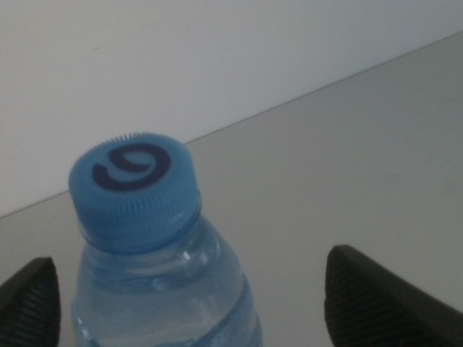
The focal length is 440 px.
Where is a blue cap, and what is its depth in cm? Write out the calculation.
Location: (133, 185)
Edges: (75, 208), (195, 178)
Span in the image = sqrt((195 - 75)**2 + (208 - 178)**2) = 124 px
True span ~ 10.0 cm
Depth = focal length * true span / span in the image = 440 * 10.0 / 124 = 35.5 cm
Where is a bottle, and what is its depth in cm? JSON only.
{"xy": [163, 294], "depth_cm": 28.3}
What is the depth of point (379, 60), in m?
0.47
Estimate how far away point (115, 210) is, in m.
0.34
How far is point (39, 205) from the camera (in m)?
0.36
